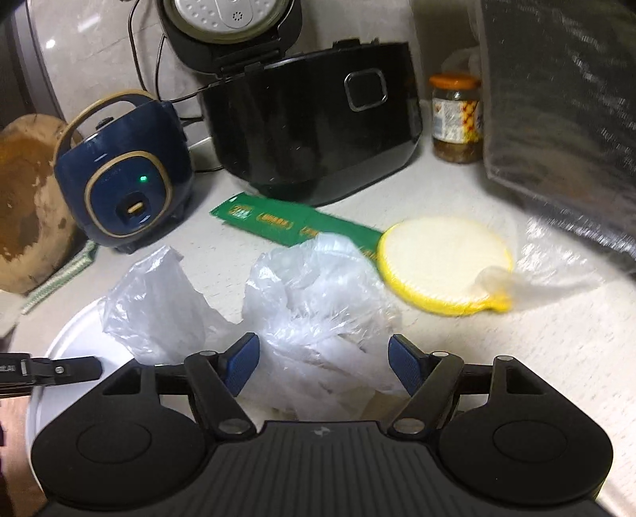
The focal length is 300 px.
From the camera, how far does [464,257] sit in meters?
0.213

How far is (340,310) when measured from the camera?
0.144 metres

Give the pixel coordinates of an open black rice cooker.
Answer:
[314, 127]

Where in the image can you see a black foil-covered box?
(565, 119)

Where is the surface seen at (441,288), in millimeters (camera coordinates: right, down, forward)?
(83, 16, 199)

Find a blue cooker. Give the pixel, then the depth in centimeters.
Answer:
(123, 179), 29.3 centimeters

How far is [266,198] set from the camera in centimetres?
32.8

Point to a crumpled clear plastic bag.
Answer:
[318,286]

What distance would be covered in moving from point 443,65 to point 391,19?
0.406 feet

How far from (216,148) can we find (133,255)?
20.5 centimetres

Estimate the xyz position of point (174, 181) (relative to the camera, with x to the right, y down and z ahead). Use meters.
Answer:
(-0.205, -0.116, 0.358)

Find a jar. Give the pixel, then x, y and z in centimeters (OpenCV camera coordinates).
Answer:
(457, 119), at (16.9, -18.5, 31.4)

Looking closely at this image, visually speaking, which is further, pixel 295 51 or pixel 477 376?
pixel 295 51

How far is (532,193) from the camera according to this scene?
22.1 cm

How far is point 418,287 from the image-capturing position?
0.202 metres

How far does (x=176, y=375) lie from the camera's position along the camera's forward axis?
0.076 metres

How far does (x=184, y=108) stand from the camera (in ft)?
1.600

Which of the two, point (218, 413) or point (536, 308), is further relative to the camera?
point (536, 308)

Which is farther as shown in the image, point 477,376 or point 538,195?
point 538,195

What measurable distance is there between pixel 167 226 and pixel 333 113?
0.302 metres

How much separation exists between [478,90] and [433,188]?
0.151 m

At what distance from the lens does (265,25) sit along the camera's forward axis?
402 millimetres

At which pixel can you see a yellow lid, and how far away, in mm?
(441, 263), 214 mm
